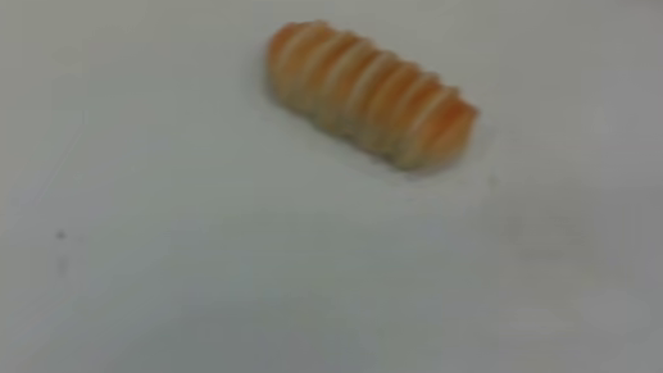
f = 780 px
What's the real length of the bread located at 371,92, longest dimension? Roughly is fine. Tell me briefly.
Roughly 6 inches.

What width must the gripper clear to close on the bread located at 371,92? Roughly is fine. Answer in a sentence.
That'd be about 2 inches.

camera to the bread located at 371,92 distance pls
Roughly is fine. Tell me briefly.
Depth: 19 inches.

